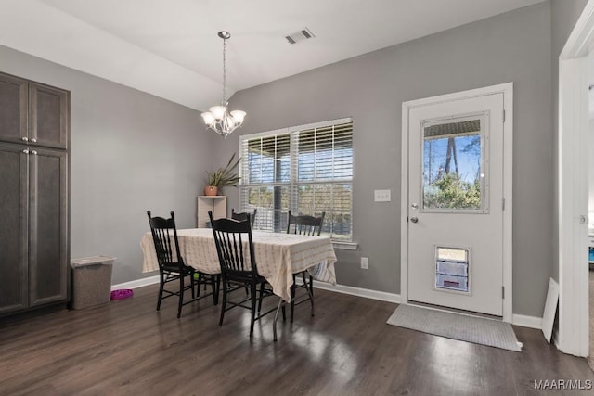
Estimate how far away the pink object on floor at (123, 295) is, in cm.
354.3
